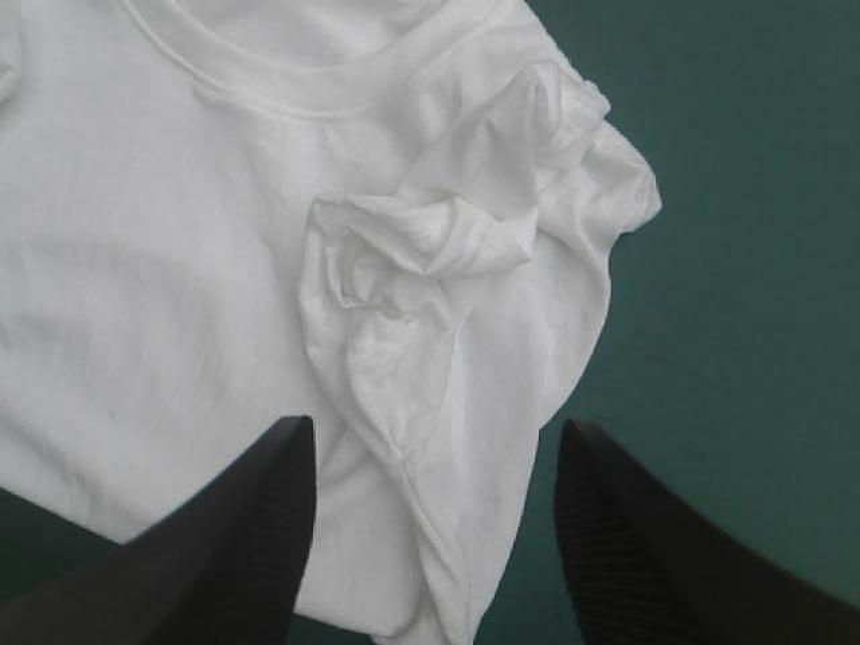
> How far forward must the end effector still travel before its fingertips come level with the T-shirt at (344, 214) (centimeters)? Roughly is fine. Write numbers in words.
Seventeen centimetres.
> How far left or right should I steer the arm to line up with the T-shirt (centimeters)? Roughly is fine. Write numbers in words.
Left four centimetres.
